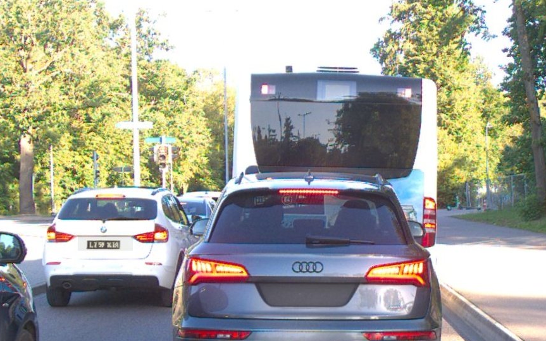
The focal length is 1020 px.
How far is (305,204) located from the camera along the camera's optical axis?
23.0 ft

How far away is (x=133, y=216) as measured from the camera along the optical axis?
13.3m

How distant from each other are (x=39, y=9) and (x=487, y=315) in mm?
63385

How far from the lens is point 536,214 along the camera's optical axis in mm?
38353

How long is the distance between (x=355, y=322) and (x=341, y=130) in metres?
6.02

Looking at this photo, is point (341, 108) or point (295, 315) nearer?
point (295, 315)

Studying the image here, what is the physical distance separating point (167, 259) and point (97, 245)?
0.91 m

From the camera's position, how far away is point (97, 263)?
1308 centimetres

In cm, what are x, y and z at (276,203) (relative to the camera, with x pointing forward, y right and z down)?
(684, 2, 21)

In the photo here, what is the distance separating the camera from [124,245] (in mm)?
13165

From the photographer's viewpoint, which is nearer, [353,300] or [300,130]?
[353,300]

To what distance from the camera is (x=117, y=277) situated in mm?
13075

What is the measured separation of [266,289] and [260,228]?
38cm

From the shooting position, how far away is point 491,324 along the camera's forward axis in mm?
10896

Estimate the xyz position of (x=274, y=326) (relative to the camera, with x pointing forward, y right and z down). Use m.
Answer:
(6.46, 0.01, 0.94)

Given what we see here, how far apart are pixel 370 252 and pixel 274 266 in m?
0.62

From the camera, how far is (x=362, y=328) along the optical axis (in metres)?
6.45

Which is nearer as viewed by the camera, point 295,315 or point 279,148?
point 295,315

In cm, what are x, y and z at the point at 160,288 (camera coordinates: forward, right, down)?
(1331, -145, 145)

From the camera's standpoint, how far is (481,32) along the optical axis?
144 ft

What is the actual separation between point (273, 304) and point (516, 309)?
586cm
